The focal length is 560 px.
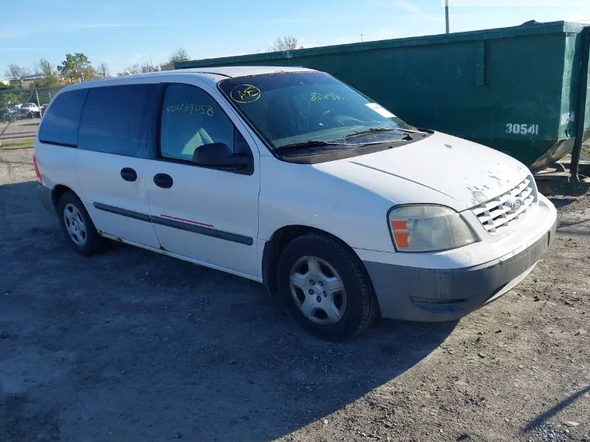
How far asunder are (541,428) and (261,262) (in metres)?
2.07

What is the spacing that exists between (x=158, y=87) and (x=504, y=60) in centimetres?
397

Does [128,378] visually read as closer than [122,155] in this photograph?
Yes

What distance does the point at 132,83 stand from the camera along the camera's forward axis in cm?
507

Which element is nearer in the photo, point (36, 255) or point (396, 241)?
point (396, 241)

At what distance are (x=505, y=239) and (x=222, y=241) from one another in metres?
2.03

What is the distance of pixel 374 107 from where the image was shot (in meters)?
4.89

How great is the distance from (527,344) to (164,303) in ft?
9.38

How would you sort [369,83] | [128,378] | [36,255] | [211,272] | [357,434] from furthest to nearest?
1. [369,83]
2. [36,255]
3. [211,272]
4. [128,378]
5. [357,434]

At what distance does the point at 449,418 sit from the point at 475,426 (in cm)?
14

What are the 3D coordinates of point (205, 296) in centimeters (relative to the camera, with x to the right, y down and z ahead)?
(-77, 66, 486)

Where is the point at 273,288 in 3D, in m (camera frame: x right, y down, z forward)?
(-0.16, 0.50, 4.17)

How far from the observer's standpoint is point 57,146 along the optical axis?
5.94 metres

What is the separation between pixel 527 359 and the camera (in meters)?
3.54

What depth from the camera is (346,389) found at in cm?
337

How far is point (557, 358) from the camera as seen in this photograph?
11.6 feet

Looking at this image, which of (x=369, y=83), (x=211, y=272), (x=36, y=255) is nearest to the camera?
(x=211, y=272)

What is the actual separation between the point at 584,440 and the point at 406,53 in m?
5.41

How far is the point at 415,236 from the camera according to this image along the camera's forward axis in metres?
3.31

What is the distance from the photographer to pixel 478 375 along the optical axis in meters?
3.41

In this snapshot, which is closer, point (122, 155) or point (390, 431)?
point (390, 431)

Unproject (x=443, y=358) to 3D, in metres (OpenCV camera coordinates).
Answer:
(0.96, 0.89, 3.64)

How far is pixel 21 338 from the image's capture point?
14.2ft
